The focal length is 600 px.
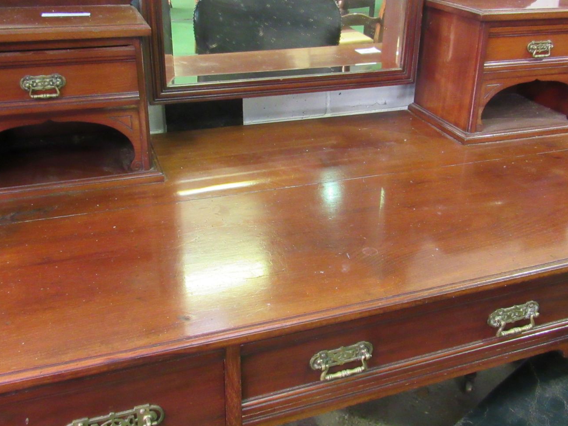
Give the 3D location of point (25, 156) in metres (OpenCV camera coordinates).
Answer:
(-0.51, -0.11, 1.18)

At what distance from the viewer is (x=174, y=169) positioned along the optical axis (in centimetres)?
118

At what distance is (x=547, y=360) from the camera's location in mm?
1229

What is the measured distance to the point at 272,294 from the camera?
2.66 feet

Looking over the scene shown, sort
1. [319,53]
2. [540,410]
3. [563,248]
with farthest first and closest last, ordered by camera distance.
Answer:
[319,53] > [540,410] > [563,248]

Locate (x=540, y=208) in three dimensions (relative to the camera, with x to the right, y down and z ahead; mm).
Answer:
(457, -9, 1048)

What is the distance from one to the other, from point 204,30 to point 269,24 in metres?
0.15

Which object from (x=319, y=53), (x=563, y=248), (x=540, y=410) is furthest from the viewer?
(x=319, y=53)

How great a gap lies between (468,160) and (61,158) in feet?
2.72

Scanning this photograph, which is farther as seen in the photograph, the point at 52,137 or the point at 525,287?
the point at 52,137

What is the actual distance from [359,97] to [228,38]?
0.39 m

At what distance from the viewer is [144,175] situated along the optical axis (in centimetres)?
111

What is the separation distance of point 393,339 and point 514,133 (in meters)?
0.68

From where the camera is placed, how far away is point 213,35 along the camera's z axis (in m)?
1.28

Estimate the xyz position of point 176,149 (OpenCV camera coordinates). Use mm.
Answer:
(-228, -135, 1274)

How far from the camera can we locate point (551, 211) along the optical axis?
104 cm

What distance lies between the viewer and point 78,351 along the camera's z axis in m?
0.71

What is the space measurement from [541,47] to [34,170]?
3.56 feet

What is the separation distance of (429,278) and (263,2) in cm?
76

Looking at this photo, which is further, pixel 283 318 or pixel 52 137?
pixel 52 137

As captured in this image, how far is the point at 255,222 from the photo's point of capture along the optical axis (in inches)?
38.9

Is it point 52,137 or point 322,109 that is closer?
point 52,137

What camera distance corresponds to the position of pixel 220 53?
1.30 metres
